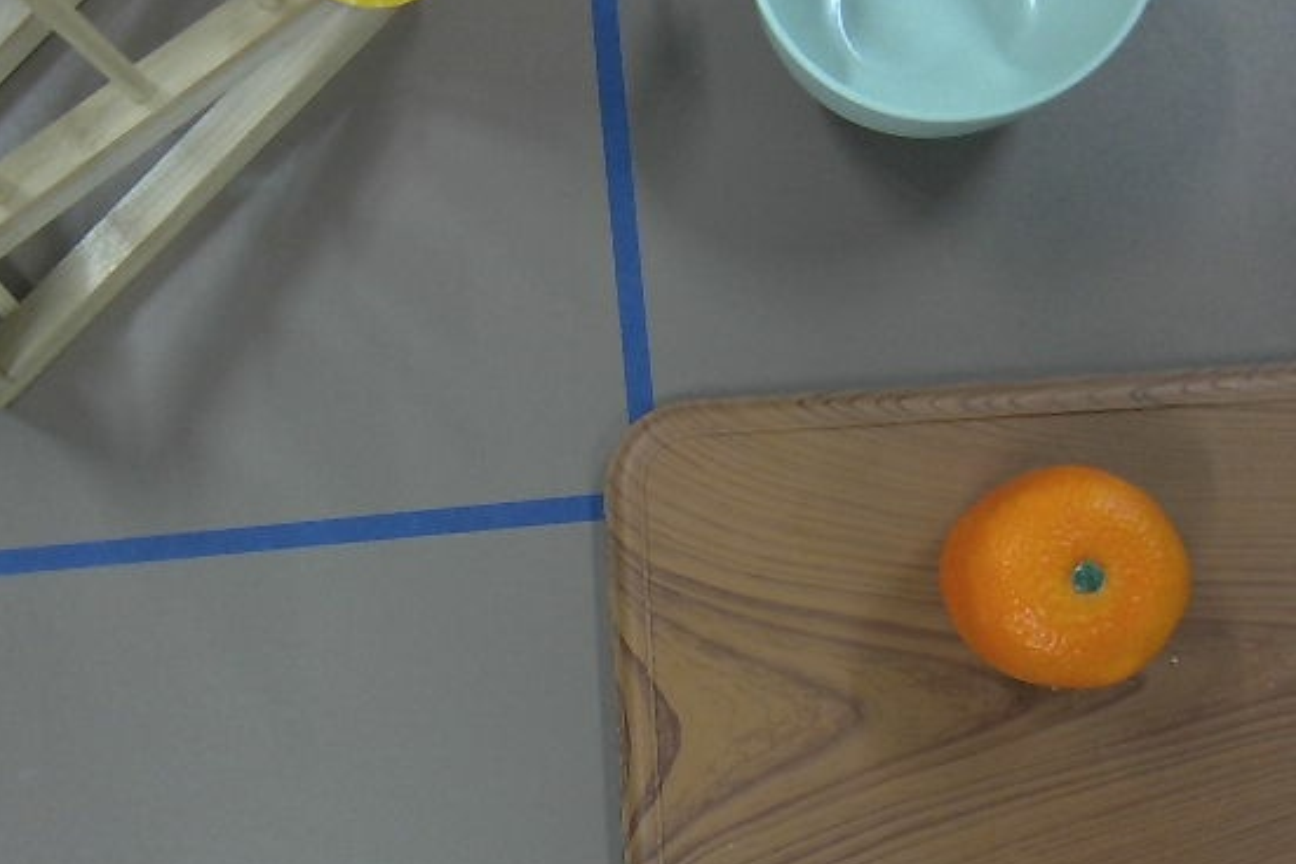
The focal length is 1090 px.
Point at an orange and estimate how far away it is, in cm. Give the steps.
Position in the image: (1064, 567)
Opposite edges: (985, 496), (1150, 660)
Size in pixels = √((1150 - 985)² + (660 - 496)²) = 233 px
Physical size ≈ 6.9 cm
Distance from the camera = focal length · physical size / size in pixels = 1090 · 6.9 / 233 = 32.3 cm
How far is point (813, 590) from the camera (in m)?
0.392
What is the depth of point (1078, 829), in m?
0.375
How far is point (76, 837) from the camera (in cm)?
42.5
